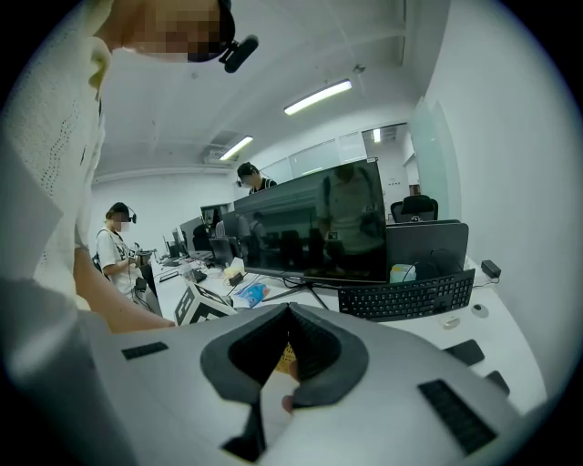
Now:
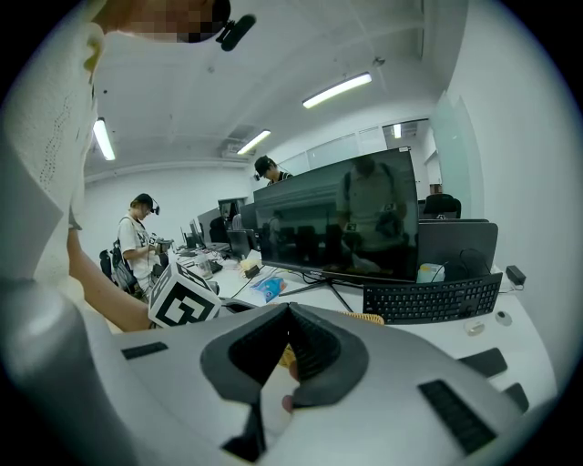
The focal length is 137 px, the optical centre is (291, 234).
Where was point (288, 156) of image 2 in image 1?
[270, 161]
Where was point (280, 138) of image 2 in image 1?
[262, 144]
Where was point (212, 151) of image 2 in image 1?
[194, 157]
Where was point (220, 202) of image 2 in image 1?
[203, 209]
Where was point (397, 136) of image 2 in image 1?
[377, 140]
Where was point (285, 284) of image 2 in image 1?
[268, 290]
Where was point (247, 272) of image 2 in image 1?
[231, 280]
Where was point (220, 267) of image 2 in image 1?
[205, 275]
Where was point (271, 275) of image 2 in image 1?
[254, 281]
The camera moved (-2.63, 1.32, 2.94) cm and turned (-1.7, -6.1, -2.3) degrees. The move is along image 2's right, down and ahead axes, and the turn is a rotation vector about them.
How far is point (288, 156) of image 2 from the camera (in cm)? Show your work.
Match in image 1: (270, 161)
Lens distortion: too large to triangulate
Depth: about 317.9 cm
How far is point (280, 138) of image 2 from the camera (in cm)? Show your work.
Match in image 1: (262, 144)
Lens distortion: too large to triangulate
Depth: about 312.5 cm
